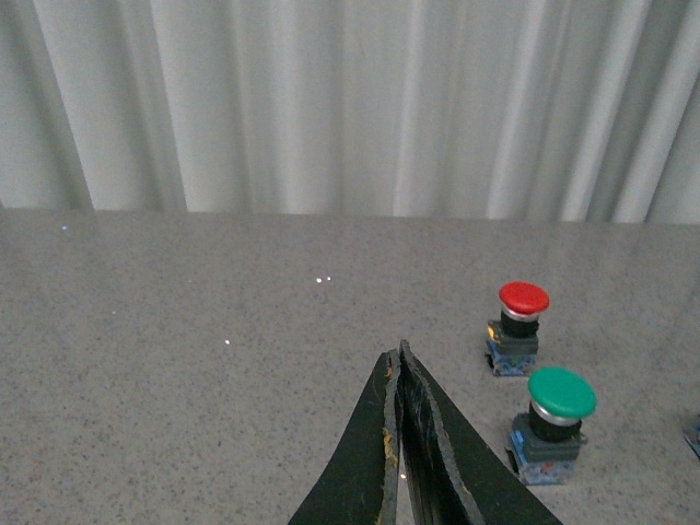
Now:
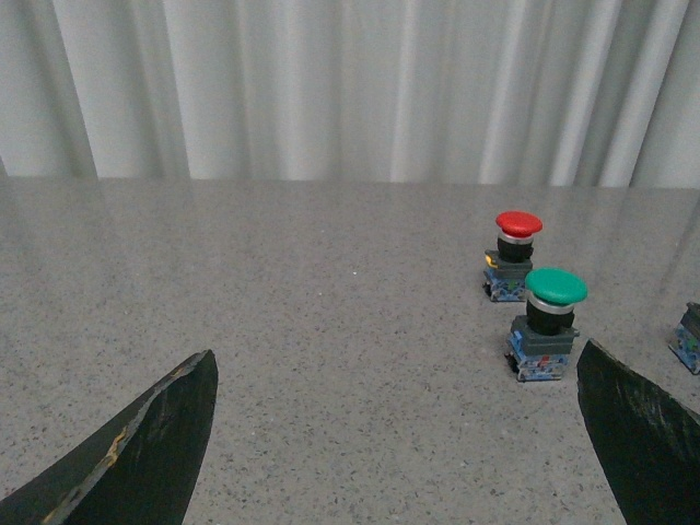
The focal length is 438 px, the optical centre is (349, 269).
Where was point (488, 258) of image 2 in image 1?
[491, 331]
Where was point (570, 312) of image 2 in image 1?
[575, 423]
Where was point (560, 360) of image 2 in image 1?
[565, 466]
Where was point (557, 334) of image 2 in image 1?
[562, 441]
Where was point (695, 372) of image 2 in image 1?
out of view
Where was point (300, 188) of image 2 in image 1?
[299, 224]
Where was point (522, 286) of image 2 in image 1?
[526, 362]
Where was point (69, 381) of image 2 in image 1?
[39, 477]
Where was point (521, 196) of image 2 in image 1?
[529, 234]
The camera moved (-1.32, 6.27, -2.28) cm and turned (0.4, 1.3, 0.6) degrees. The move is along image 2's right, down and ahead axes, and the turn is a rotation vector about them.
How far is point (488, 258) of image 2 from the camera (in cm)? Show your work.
Same point in image 1: (491, 331)
Lens distortion: small
With the camera's turn undone = (491, 331) rotated by (-0.4, -1.3, -0.6) degrees = (481, 332)
Disparity in y = 332 - 258 = 74 px
Pixels from centre = 332 - 269 = 63 px
Depth = (focal length * move down - pixels from centre * move ahead) / disparity = (438 * 6.27 - 63 * (-2.28)) / 74 = (2746.26 - (-143.64)) / 74 = 2889.9 / 74 = 39.1 cm
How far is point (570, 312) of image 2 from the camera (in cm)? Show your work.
Same point in image 1: (575, 423)
Lens distortion: small
With the camera's turn undone = (575, 423) rotated by (-0.4, -1.3, -0.6) degrees = (565, 422)
Disparity in y = 422 - 312 = 110 px
Pixels from centre = 422 - 269 = 153 px
Depth = (focal length * move down - pixels from centre * move ahead) / disparity = (438 * 6.27 - 153 * (-2.28)) / 110 = (2746.26 - (-348.84)) / 110 = 3095.1 / 110 = 28.1 cm
